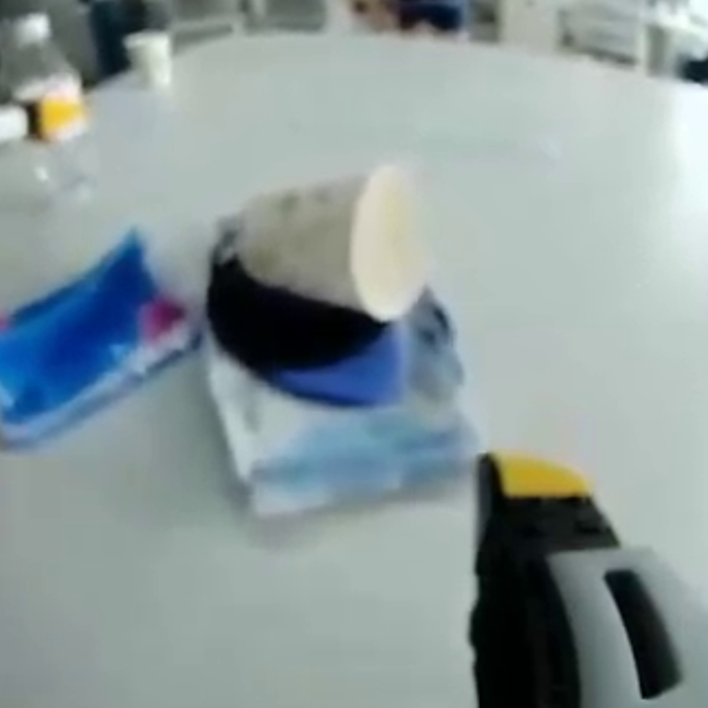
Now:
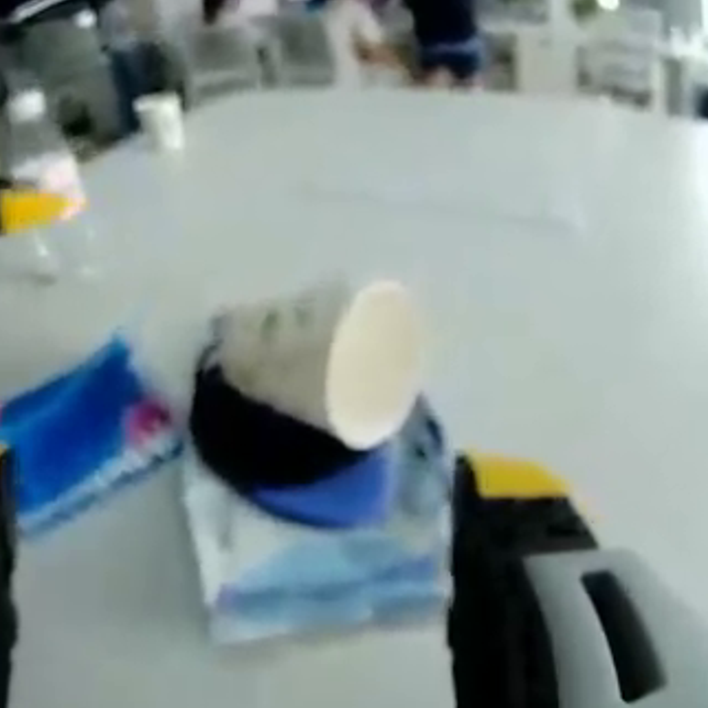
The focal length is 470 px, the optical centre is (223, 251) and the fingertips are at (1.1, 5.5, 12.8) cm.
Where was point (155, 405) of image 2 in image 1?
[168, 303]
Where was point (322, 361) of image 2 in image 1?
[345, 230]
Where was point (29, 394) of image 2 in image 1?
[39, 303]
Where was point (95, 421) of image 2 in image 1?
[109, 320]
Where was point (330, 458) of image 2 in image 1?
[347, 340]
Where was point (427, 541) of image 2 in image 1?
[444, 419]
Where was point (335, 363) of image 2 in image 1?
[357, 232]
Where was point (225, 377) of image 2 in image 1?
[242, 266]
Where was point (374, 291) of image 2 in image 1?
[388, 173]
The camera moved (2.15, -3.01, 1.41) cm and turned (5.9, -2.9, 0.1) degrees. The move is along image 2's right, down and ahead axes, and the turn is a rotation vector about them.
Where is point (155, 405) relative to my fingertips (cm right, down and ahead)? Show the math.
Match in image 1: (168, 303)
Lens distortion: too large to triangulate
Depth ~ 26.1 cm
Right of the camera ~ -4.0 cm
Down from the camera ~ 9.0 cm
Offset = (right, down, depth) - fingertips = (-4.0, 9.0, 26.1) - (1.1, 5.5, 12.8) = (-5.1, 3.5, 13.3) cm
Would the fingertips close on that exact spot? no
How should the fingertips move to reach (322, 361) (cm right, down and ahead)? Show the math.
Match in image 1: (345, 230)
Lens distortion: small
Corrected for the turn = (345, 230) rotated by (-5.9, 2.9, -0.1) degrees = (371, 278)
Shift in y = 278 - 361 = -83 px
Pixels from centre = 278 - 251 = 27 px
Depth = (focal length * move down - pixels from centre * move ahead) / shift = (470 * (-3.01) - 27 * 1.41) / (-83) = (-1414.7 - 38.07) / (-83) = -1452.77 / (-83) = 17.5 cm
Right of the camera ~ 3.8 cm
Down from the camera ~ 4.3 cm
Offset = (right, down, depth) - fingertips = (3.8, 4.3, 17.5) - (1.1, 5.5, 12.8) = (2.7, -1.2, 4.7) cm
Would the fingertips close on that exact spot? no
